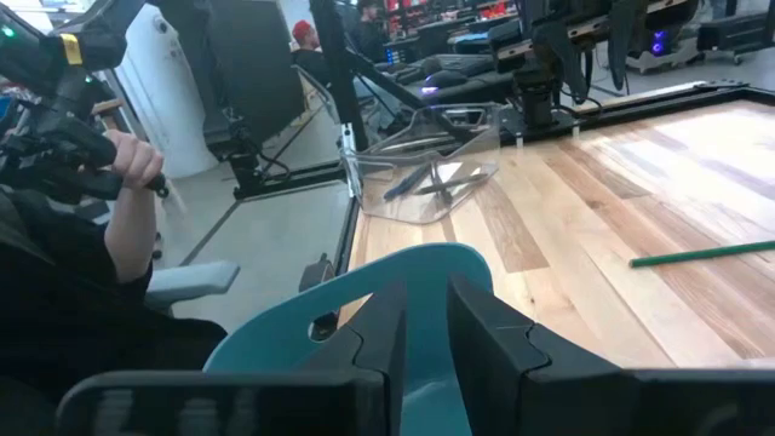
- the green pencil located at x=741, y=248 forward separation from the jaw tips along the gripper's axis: 10.0 in
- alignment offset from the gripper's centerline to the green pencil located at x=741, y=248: right: 13.2 in; down: 4.2 in
